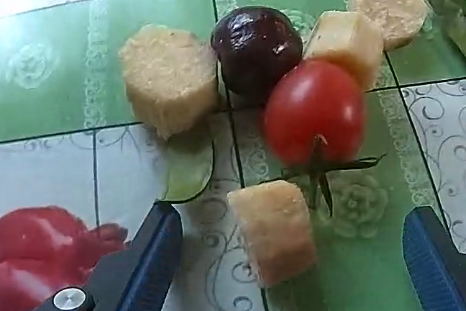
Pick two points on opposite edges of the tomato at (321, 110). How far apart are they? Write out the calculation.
Physical size ≈ 2.9 cm
Edges: (263, 116), (364, 106)
Apparent size = sqrt((364 - 263)^2 + (116 - 106)^2) = 101 px
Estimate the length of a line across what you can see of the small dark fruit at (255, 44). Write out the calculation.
Physical size ≈ 2.8 cm
Edges: (224, 80), (283, 14)
Apparent size = sqrt((283 - 224)^2 + (80 - 14)^2) = 89 px
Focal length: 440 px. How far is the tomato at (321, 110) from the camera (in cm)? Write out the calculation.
Depth = focal length * physical size / apparent size = 440 * 2.9 / 101 = 12.6 cm
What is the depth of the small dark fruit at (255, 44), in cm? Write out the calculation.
Depth = focal length * physical size / apparent size = 440 * 2.8 / 89 = 13.8 cm
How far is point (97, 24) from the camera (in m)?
0.158
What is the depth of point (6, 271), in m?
0.110
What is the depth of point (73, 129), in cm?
13.6
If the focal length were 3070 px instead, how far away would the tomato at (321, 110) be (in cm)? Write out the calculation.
Depth = focal length * physical size / apparent size = 3070 * 2.9 / 101 = 88.1 cm
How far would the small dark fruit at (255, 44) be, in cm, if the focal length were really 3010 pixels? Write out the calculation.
Depth = focal length * physical size / apparent size = 3010 * 2.8 / 89 = 94.7 cm
